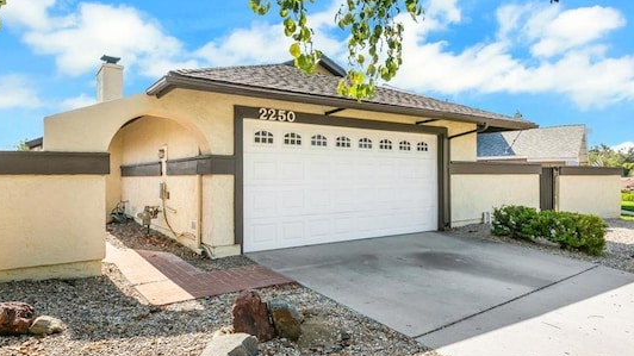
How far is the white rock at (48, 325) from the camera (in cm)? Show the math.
Endpoints: (28, 327), (64, 327)
Real span: about 34.8 cm
Span in pixels = 64 - 28 = 36 px
Focal length: about 380 px
Depth = focal length * real span / span in pixels = 380 * 34.8 / 36 = 367.3 cm
